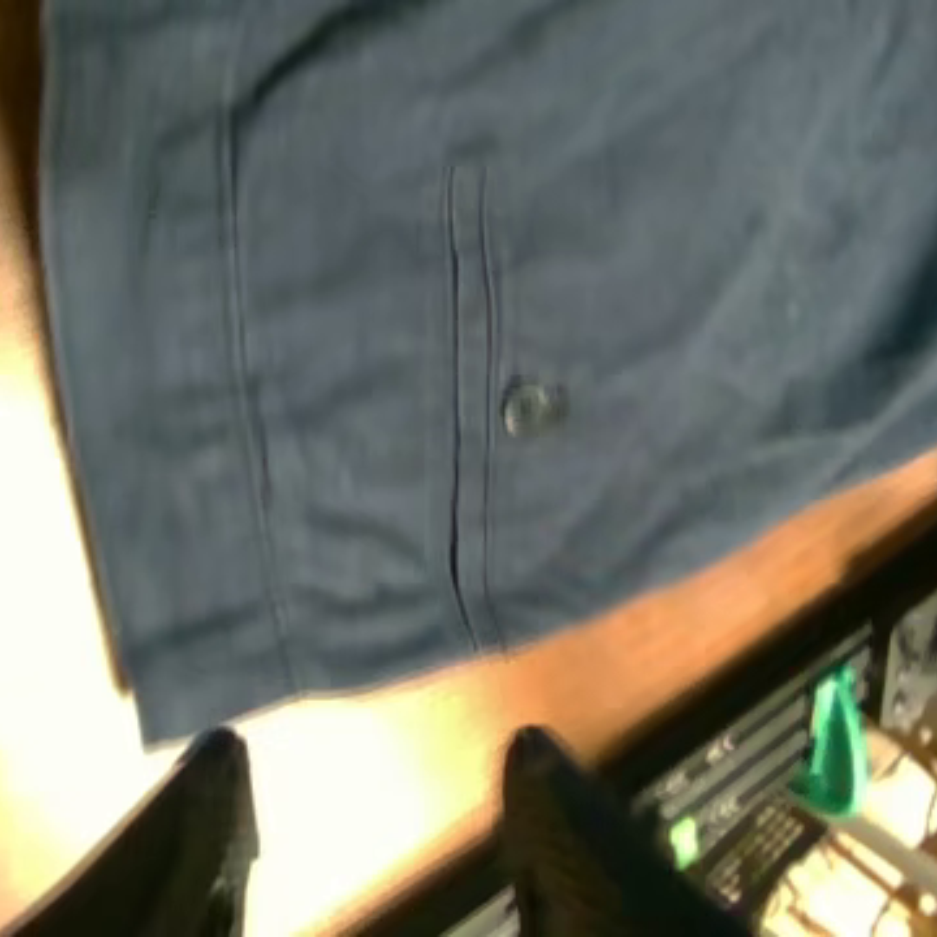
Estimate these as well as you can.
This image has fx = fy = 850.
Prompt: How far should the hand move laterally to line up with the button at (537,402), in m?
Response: 0.046 to the right

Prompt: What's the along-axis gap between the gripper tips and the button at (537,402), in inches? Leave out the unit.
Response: 6.2

